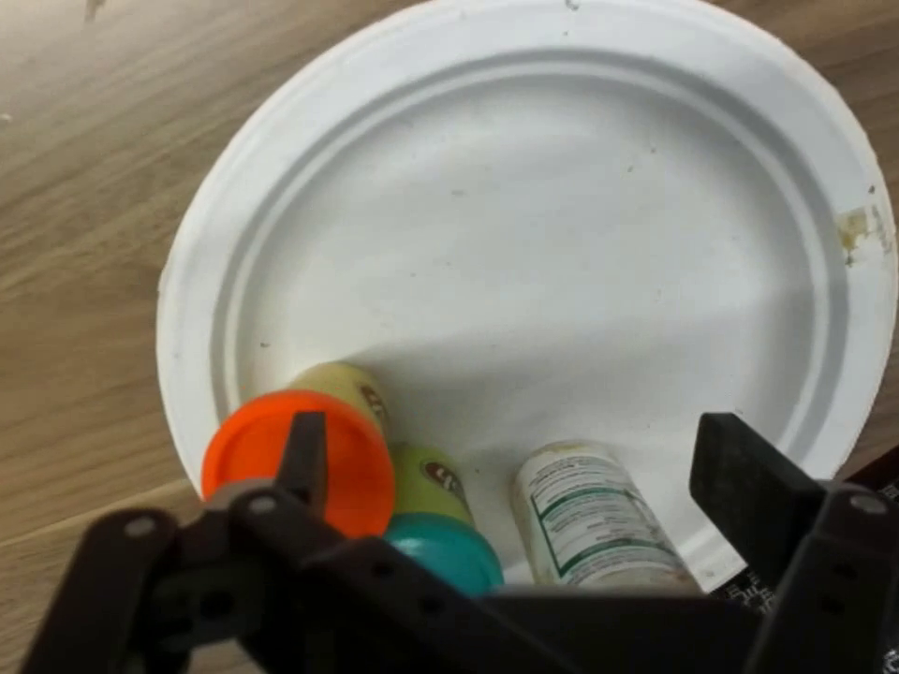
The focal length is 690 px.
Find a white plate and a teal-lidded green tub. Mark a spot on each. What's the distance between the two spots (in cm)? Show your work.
White plate: at (549, 205), depth ≈ 20.4 cm
Teal-lidded green tub: at (432, 486), depth ≈ 20.8 cm
Difference across the image ≈ 9.1 cm
Depth difference = 20.8 - 20.4 = 0.4 cm
Distance = sqrt(difference across the image^2 + depth difference^2) = sqrt(9.1^2 + 0.4^2) = 9.1 cm
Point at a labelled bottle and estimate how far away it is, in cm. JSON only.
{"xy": [594, 520], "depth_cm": 19.7}
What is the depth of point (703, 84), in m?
0.176
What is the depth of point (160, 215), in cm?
20.6
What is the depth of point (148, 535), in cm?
10.4
